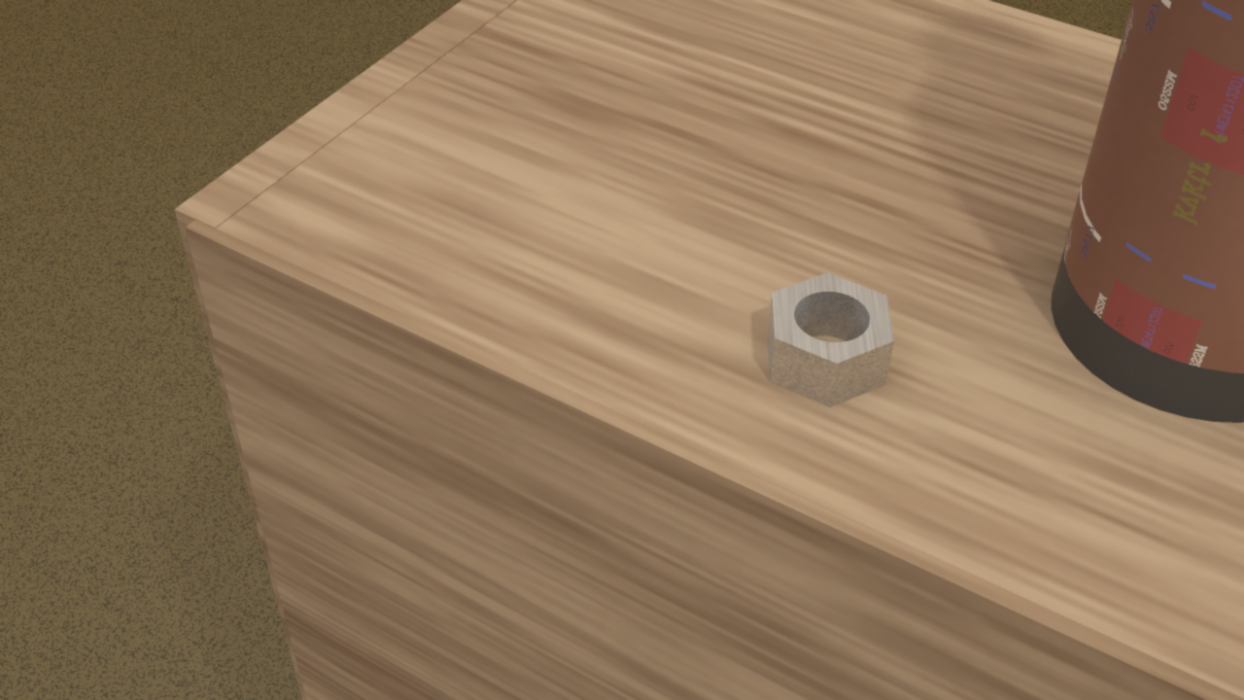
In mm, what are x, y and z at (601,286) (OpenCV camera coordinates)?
(-5, -15, 348)

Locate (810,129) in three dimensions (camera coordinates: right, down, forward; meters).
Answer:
(0.051, -0.059, 0.395)

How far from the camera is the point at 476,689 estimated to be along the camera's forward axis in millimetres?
429

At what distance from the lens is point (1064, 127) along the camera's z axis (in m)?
0.396

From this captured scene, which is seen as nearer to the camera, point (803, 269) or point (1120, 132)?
point (1120, 132)

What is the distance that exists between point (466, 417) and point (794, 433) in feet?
0.263

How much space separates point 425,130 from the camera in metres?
0.393

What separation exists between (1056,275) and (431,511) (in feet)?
0.550

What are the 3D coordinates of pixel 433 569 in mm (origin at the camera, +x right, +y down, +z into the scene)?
(-51, 60, 399)

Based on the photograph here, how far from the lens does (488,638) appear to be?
1.331ft

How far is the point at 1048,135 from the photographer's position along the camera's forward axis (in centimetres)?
39.3

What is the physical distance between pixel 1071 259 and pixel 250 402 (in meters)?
0.218

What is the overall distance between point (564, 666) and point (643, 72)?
167 mm

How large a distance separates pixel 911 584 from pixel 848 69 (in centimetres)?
17.7

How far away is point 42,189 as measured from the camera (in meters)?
1.222

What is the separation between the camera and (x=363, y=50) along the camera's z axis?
1380mm

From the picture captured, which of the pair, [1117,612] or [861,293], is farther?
[861,293]

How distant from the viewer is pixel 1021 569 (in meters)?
0.287

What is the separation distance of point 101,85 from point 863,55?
1075 mm

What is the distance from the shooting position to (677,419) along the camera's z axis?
1.038ft

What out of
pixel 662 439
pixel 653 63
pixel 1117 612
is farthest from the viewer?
pixel 653 63

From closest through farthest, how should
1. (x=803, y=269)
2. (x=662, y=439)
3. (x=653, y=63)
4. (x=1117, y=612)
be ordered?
(x=1117, y=612), (x=662, y=439), (x=803, y=269), (x=653, y=63)
